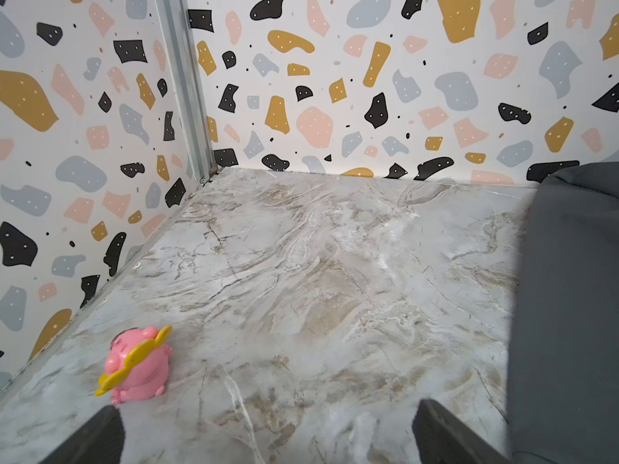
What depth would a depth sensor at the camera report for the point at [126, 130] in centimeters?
36.8 cm
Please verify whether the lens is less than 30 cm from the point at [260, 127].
Nope
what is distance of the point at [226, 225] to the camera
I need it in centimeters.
36.9 cm
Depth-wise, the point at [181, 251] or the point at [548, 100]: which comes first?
The point at [181, 251]
